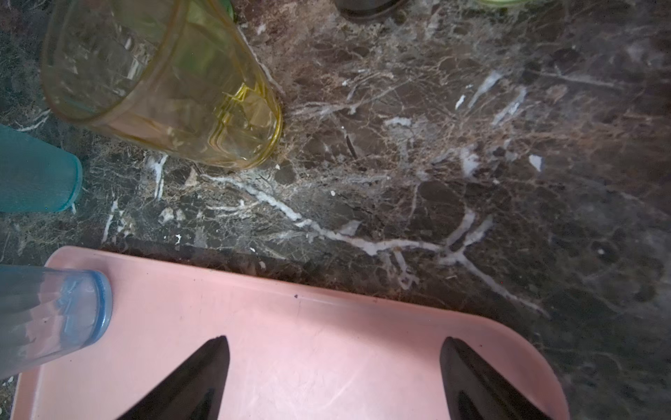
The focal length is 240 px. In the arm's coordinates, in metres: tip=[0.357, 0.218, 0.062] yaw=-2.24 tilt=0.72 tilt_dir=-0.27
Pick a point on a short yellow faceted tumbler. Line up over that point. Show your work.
Short yellow faceted tumbler: at (152, 73)
Spot straight below the gripper: (355, 325)
Offset right in the image ≈ -0.049 m
Offset up in the image ≈ 0.094 m
Image right, in the arm's axes = (cos(yaw), sin(yaw)) = (cos(-2.24), sin(-2.24)) = (-0.620, -0.784)
Image up, in the arm's axes = (-sin(yaw), cos(yaw)) = (0.784, -0.620)
Move = offset right × image right + offset up × image up = -0.049 × (-0.620, -0.784) + 0.094 × (0.784, -0.620) = (0.104, -0.020) m
Goal = tip + move = (0.357, 0.218) + (0.104, -0.020) = (0.461, 0.198) m
Distance to move = √(0.104² + (-0.020)²) = 0.106 m
Already lined up (within 0.02 m)? 0.106 ≥ 0.02, so no
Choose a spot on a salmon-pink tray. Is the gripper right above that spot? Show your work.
Salmon-pink tray: at (334, 355)
Spot straight below the gripper: (355, 325)
Offset right in the image ≈ -0.013 m
Offset up in the image ≈ -0.016 m
Image right, in the arm's axes = (cos(yaw), sin(yaw)) = (cos(-2.24), sin(-2.24)) = (-0.620, -0.784)
Image up, in the arm's axes = (-sin(yaw), cos(yaw)) = (0.784, -0.620)
Move = offset right × image right + offset up × image up = -0.013 × (-0.620, -0.784) + (-0.016) × (0.784, -0.620) = (-0.004, 0.020) m
Goal = tip + move = (0.357, 0.218) + (-0.004, 0.020) = (0.353, 0.238) m
Distance to move = √((-0.004)² + 0.020²) = 0.02040 m
Lined up (within 0.02 m)? 0.02040 ≥ 0.02, so no
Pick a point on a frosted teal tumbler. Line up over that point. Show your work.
Frosted teal tumbler: at (52, 186)
Spot straight below the gripper: (355, 325)
Offset right in the image ≈ -0.279 m
Offset up in the image ≈ 0.101 m
Image right, in the arm's axes = (cos(yaw), sin(yaw)) = (cos(-2.24), sin(-2.24)) = (-0.620, -0.784)
Image up, in the arm's axes = (-sin(yaw), cos(yaw)) = (0.784, -0.620)
Move = offset right × image right + offset up × image up = -0.279 × (-0.620, -0.784) + 0.101 × (0.784, -0.620) = (0.252, 0.156) m
Goal = tip + move = (0.357, 0.218) + (0.252, 0.156) = (0.609, 0.374) m
Distance to move = √(0.252² + 0.156²) = 0.296 m
Already lined up (within 0.02 m)? 0.296 ≥ 0.02, so no
